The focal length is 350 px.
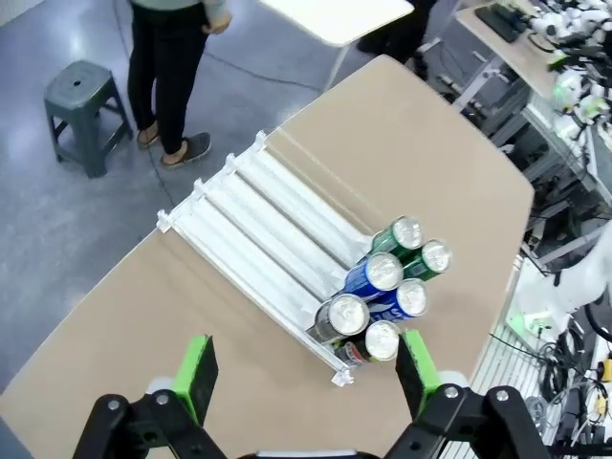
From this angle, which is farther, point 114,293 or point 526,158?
point 526,158

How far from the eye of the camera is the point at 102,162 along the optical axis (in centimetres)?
135.6

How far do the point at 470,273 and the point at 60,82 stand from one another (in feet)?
5.131

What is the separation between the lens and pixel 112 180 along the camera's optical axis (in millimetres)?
1406

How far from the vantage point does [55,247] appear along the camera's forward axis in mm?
1205

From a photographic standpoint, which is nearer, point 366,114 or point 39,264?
point 366,114

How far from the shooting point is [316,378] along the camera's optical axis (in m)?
0.492

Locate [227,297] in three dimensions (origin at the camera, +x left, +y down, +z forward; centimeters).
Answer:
(12.1, 9.9, 50.1)

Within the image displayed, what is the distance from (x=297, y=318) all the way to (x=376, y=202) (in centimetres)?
27.7

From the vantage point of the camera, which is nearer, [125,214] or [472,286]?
[472,286]

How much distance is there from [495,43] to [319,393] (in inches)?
64.20

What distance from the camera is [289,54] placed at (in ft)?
6.929

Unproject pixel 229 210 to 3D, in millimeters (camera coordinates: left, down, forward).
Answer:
(128, -34, 548)

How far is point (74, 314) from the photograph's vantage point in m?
0.417

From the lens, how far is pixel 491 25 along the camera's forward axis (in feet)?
4.413

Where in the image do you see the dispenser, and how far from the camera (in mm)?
[258, 222], 557 mm

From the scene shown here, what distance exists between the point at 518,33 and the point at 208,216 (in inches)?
77.87

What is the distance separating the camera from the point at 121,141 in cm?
149.9
